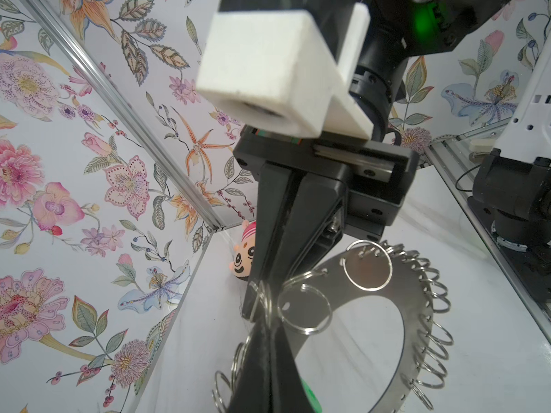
camera range to point <105, 375>: 52 centimetres
point <488, 118> behind point <25, 345> (depth): 14 centimetres
camera-to-point <471, 282> distance: 37 centimetres
greater camera distance (point <232, 191>, point <391, 26>): point <232, 191>
depth to point <479, 231>: 41 centimetres
Euclidean point <232, 191>–point <479, 231>: 66 centimetres
